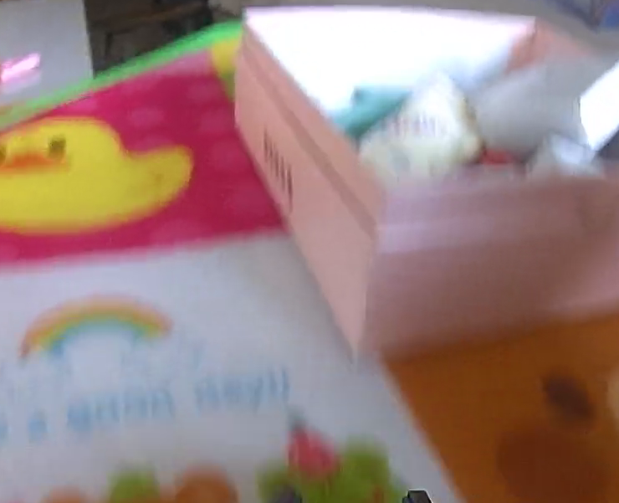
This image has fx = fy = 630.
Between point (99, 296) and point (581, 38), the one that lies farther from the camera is point (581, 38).
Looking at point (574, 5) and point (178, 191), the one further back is point (574, 5).
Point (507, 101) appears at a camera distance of 31.3 centimeters.
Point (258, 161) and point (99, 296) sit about 11.5 centimeters from each other.
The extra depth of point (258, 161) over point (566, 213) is 10.9 centimeters.
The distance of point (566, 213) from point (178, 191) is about 17.9 centimeters.
